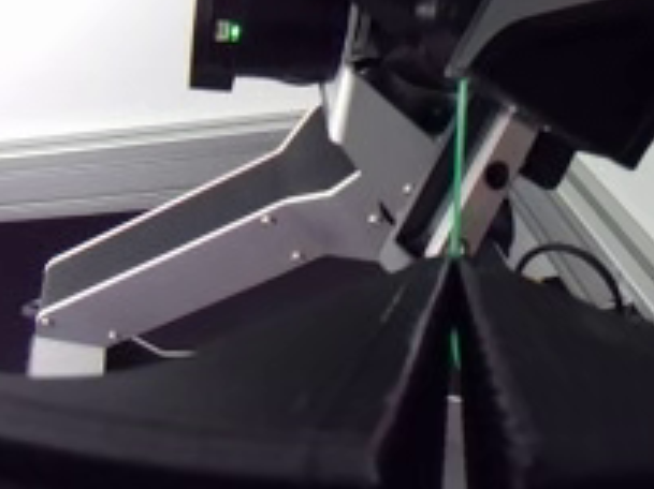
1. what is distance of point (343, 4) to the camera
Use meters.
The depth is 0.23 m.
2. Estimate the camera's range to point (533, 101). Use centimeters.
It's 15 cm away.
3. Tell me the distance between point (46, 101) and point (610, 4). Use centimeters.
The distance is about 72 cm.
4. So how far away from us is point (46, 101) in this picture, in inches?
It's about 29 in away.
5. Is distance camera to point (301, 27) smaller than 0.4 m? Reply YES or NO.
YES.
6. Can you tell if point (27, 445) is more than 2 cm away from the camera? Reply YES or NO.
YES.
